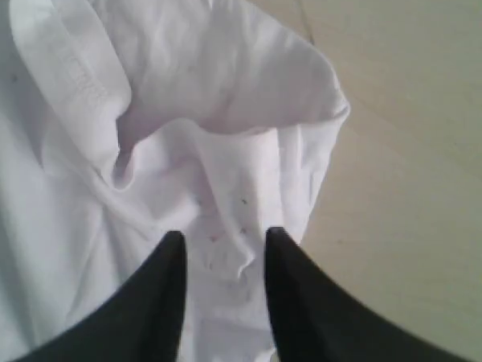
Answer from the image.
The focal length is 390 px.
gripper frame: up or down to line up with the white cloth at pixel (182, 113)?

Shift up.

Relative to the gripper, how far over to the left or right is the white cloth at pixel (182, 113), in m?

0.021 m to the left, approximately.

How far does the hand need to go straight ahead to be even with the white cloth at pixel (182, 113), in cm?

8.7 cm more.

